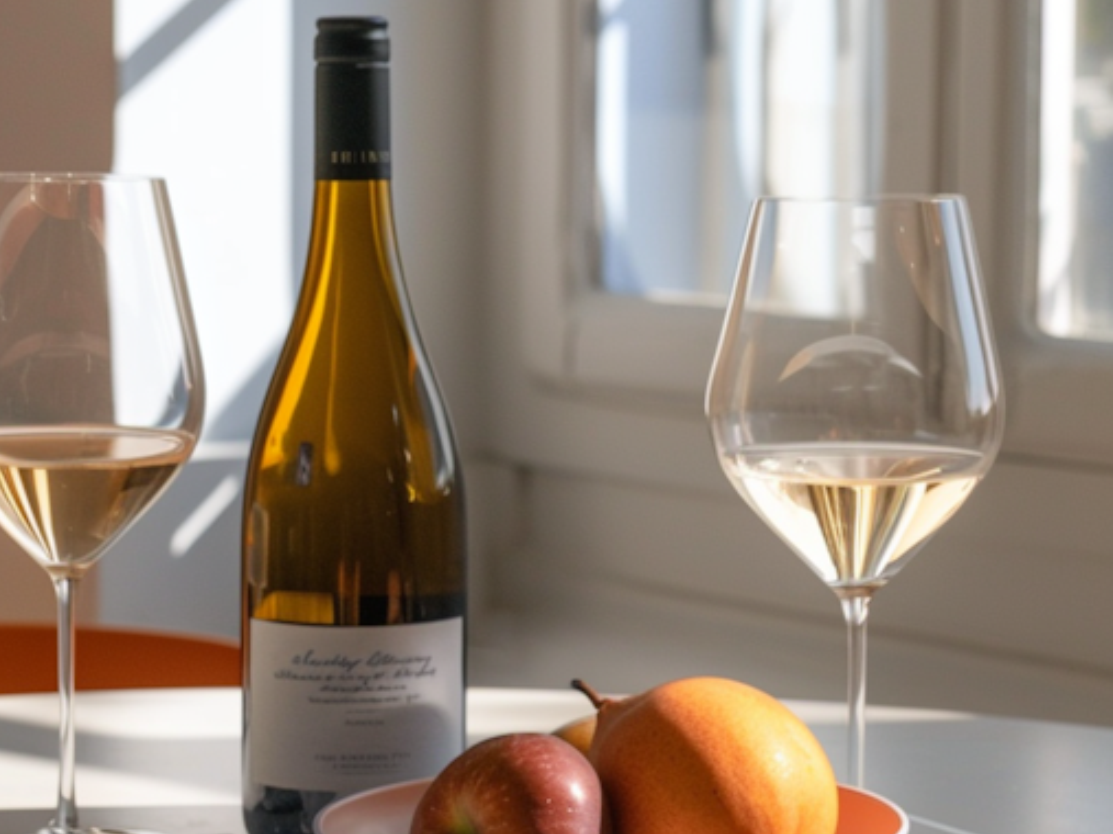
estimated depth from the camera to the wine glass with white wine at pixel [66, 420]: 129 cm
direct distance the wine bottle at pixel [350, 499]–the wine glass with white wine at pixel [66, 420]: 14 cm
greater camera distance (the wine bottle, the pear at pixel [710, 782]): The wine bottle
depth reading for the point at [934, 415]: 127 cm
